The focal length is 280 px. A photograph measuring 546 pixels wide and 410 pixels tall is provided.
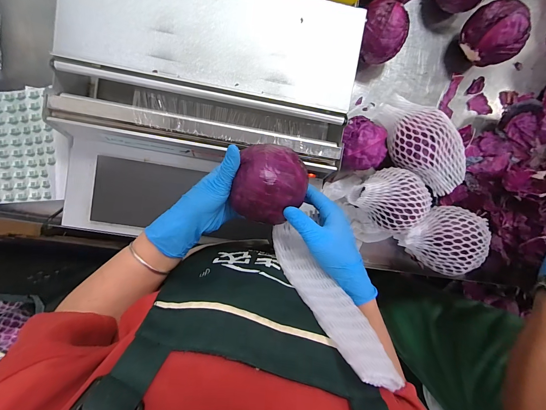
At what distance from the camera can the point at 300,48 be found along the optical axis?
46.6cm

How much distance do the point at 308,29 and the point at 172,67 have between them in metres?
0.232

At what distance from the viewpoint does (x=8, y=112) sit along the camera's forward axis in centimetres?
53.7

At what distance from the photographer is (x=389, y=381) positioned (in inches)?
10.16

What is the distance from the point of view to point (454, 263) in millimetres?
518

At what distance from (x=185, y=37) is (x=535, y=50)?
0.778 metres

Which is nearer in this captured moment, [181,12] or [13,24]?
[181,12]

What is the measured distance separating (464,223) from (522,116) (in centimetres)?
32.1

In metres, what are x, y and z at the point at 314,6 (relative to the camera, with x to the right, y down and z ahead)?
(0.069, -0.329, 0.461)

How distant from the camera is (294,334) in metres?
0.281

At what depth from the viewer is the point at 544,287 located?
437 millimetres

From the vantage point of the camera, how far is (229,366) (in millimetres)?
239

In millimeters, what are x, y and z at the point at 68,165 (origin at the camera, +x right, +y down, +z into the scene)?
(-381, -74, 517)

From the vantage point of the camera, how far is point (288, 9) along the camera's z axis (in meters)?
0.456

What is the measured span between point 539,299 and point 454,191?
229 millimetres

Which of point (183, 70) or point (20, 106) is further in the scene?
point (20, 106)

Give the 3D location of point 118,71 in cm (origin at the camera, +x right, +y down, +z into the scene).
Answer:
(-24.8, -21.3, 44.5)

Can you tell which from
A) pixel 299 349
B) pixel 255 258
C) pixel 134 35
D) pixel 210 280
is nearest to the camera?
pixel 299 349

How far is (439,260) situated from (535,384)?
211 mm

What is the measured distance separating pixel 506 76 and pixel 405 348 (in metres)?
0.695

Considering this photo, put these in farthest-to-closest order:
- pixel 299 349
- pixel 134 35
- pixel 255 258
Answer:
pixel 134 35
pixel 255 258
pixel 299 349

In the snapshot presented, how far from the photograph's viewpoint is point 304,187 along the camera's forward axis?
0.369 metres

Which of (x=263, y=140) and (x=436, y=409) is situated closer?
(x=263, y=140)
